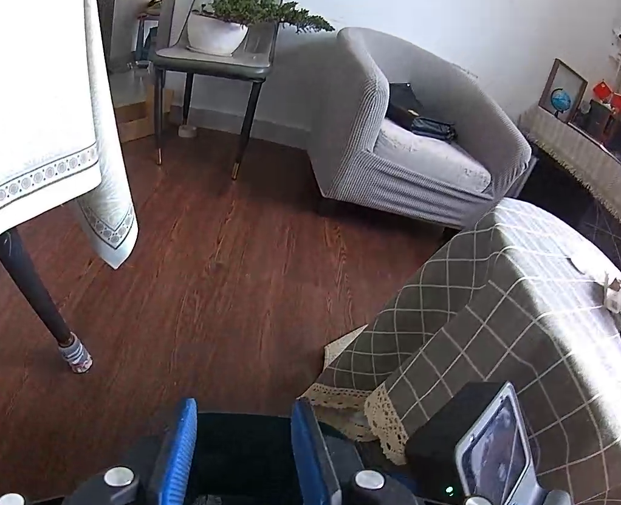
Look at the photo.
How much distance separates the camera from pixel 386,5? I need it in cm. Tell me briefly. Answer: Somewhere near 136.4 centimetres.
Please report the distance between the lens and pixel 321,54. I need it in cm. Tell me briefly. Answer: Maybe 149.6 centimetres.
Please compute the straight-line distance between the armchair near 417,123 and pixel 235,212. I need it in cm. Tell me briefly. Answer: 71.5 centimetres
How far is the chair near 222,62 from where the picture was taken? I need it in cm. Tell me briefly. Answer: Close to 112.9 centimetres.
